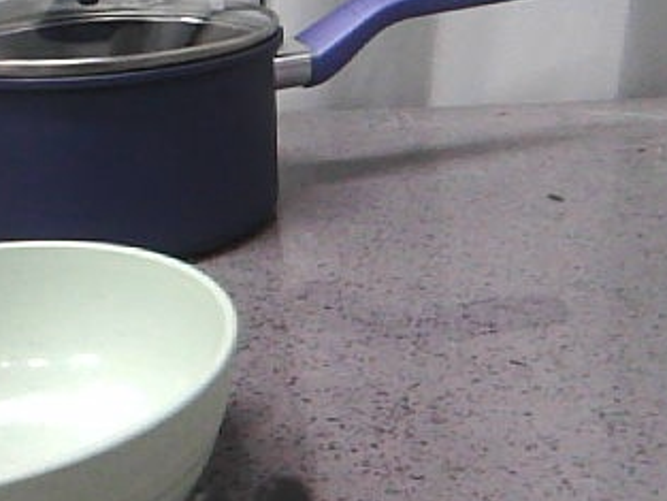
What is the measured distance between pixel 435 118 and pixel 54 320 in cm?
39.3

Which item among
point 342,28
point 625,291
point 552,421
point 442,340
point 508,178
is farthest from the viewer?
point 508,178

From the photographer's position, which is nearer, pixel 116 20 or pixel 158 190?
pixel 158 190

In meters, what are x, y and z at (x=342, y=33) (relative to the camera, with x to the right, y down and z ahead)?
(0.004, -0.104, 0.506)

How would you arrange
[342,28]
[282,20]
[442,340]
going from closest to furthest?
[442,340]
[342,28]
[282,20]

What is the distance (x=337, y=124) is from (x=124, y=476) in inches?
18.42

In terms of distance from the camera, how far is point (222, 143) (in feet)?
1.437

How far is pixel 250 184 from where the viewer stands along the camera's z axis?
1.513 feet

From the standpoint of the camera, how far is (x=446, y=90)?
69.7cm

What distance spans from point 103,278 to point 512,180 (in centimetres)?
28.8

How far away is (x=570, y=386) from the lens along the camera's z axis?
341 mm

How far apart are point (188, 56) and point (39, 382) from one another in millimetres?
155

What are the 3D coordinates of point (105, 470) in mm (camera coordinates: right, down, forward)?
(-46, 44, 206)

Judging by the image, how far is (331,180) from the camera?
553 millimetres

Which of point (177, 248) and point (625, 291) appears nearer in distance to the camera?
point (625, 291)

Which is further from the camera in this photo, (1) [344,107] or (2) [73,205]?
(1) [344,107]

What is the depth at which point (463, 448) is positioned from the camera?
307 millimetres

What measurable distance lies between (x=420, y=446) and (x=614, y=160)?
1.006 feet

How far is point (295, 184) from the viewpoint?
1.792 ft

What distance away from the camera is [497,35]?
2.244 feet

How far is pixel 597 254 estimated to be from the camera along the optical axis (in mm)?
447

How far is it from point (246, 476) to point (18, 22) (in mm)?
263

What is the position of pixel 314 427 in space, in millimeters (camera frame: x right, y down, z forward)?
(-6, 54, 319)
